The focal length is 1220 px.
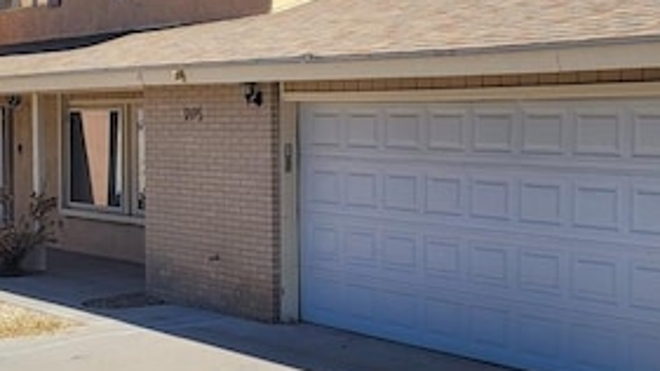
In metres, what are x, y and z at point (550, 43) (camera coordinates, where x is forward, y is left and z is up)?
(8.46, -1.55, 1.00)

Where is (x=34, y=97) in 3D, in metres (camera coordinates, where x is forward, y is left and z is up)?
(17.71, 4.21, 1.26)

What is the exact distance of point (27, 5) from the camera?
2053 cm

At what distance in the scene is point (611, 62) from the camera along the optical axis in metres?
8.06

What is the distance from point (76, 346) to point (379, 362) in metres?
2.89

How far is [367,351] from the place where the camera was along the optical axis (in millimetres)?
10892

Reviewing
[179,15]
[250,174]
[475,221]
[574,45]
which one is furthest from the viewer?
[179,15]

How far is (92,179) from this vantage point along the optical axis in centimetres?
1891

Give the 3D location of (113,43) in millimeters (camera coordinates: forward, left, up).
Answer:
(16166, 2817, 1862)

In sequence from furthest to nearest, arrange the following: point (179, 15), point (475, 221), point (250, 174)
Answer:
point (179, 15)
point (250, 174)
point (475, 221)

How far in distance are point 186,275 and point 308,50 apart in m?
3.77

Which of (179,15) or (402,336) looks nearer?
(402,336)

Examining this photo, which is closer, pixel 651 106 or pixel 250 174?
pixel 651 106

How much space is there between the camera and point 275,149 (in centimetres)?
1224

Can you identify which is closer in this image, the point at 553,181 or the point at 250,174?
the point at 553,181

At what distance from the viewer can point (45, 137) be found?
64.9 ft

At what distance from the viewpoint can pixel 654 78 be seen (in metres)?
8.69

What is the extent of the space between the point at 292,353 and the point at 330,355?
35 cm

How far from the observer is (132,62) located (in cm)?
1359

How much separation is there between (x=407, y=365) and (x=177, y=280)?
4.39m

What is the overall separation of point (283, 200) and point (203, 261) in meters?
1.63

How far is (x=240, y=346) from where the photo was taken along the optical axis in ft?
36.7

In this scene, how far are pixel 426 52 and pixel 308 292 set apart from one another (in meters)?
3.72
